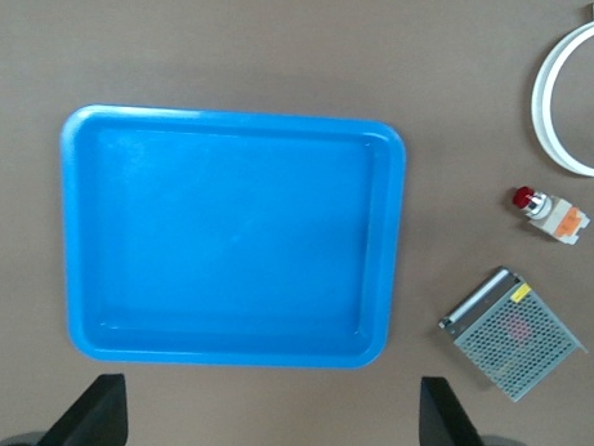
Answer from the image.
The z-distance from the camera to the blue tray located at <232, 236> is 53.1 centimetres.
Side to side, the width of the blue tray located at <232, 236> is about 33.4 centimetres.
